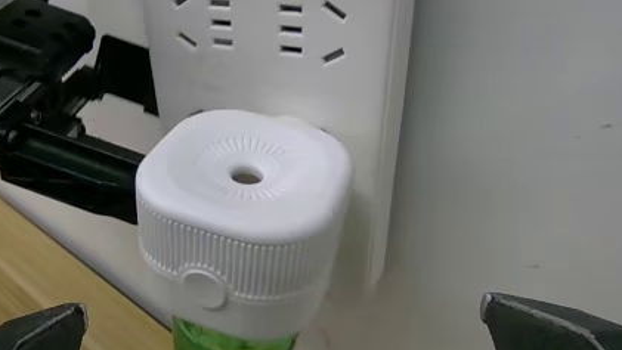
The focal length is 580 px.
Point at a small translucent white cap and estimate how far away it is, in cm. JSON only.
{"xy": [243, 192], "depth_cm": 15.0}
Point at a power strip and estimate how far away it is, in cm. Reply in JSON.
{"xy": [278, 5], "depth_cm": 16.6}
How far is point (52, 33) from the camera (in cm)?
22.3
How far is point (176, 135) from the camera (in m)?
0.168
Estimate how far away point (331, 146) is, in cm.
16.9
